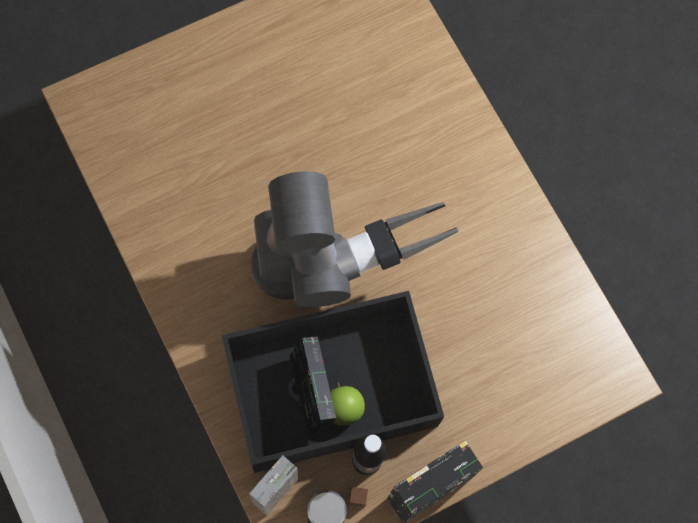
* **the block seen at (358, 497) camera depth:** 2.35 m
* **lens-to-box seen at (434, 481) distance:** 2.20 m
* **camera range to the spot at pixel (382, 433):** 2.32 m
* **the box seen at (434, 481)–the block seen at (358, 497) distance:** 0.21 m
* **range to the spot at pixel (289, 409):** 2.43 m
* **sensor-to-spot at pixel (414, 349) distance:** 2.44 m
